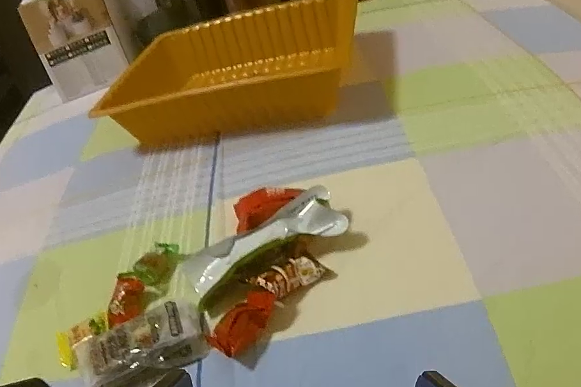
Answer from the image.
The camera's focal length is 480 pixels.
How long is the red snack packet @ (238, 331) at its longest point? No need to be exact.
Roughly 0.05 metres at its longest.

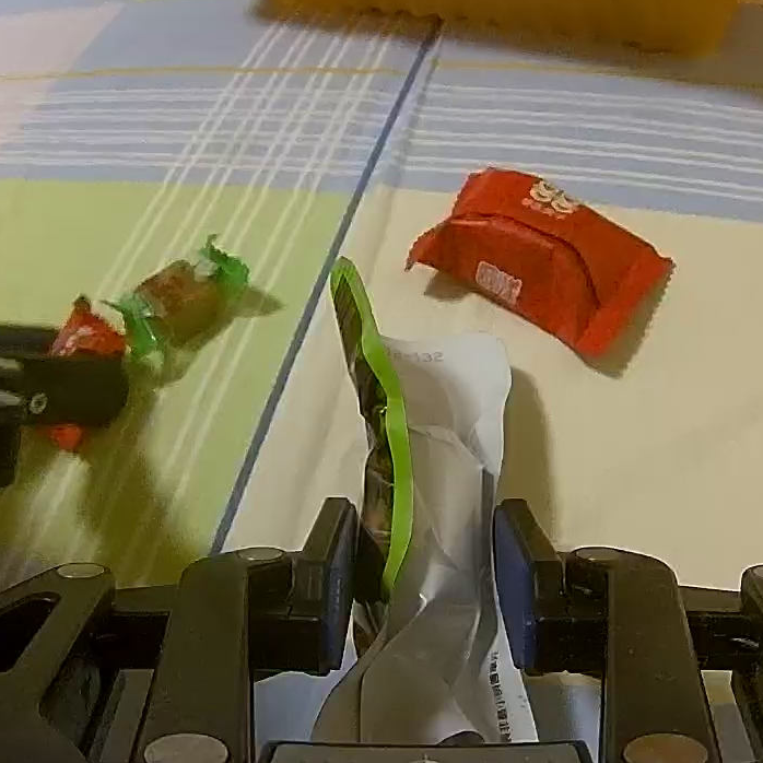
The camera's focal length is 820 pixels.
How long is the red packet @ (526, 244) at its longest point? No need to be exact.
Roughly 0.06 metres at its longest.

